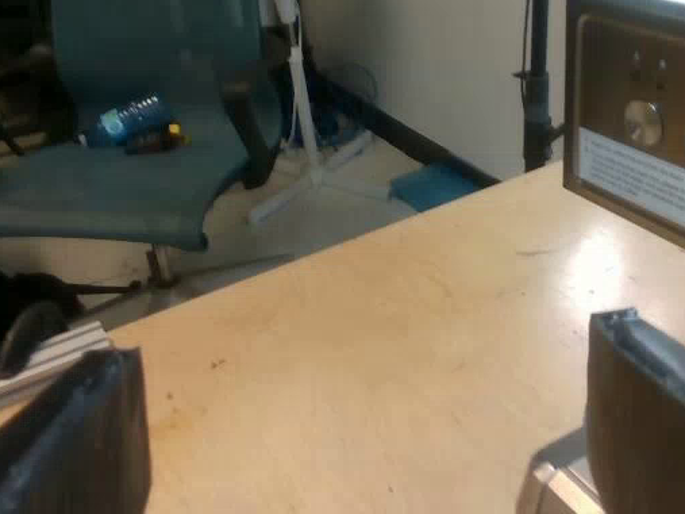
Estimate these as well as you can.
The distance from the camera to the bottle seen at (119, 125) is 66.6 inches.
